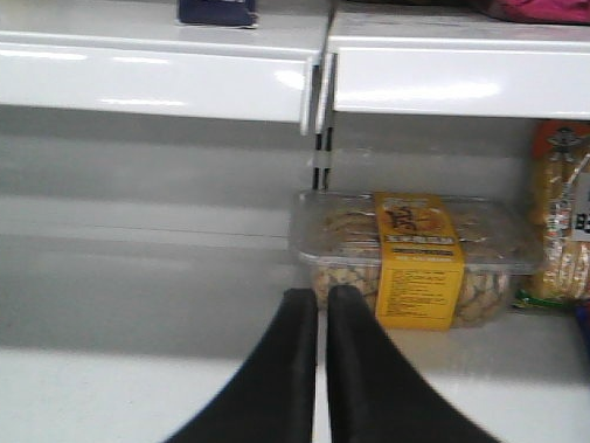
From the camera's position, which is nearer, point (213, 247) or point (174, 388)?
point (174, 388)

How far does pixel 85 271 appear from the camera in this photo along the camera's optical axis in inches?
25.89

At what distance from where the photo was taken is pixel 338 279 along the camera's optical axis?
0.542 m

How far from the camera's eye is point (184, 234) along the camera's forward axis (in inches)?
27.90

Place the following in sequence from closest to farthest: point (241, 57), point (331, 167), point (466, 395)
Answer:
1. point (241, 57)
2. point (466, 395)
3. point (331, 167)

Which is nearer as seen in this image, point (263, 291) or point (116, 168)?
point (263, 291)

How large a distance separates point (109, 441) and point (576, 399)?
0.375m

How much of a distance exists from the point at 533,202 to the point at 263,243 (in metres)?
0.310

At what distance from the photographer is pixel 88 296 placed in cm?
61.5

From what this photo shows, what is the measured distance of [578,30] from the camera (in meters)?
0.302

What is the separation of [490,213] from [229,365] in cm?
31.0

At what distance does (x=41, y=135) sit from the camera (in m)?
0.669

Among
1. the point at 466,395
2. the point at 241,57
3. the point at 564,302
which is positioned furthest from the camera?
the point at 564,302

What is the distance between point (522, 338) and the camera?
0.559 m

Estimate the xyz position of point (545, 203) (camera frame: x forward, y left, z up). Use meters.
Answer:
(0.583, -0.255, 0.018)

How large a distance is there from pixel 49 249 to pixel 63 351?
0.196 m

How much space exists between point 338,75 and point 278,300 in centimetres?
39.5

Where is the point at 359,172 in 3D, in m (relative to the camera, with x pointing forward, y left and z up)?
(0.655, -0.074, 0.056)

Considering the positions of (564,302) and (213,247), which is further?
(213,247)

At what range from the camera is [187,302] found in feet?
1.993

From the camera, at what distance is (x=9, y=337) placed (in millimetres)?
557

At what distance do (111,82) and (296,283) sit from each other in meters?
0.407

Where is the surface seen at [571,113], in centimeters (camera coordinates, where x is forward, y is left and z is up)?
(24.5, -12.0, 4.7)
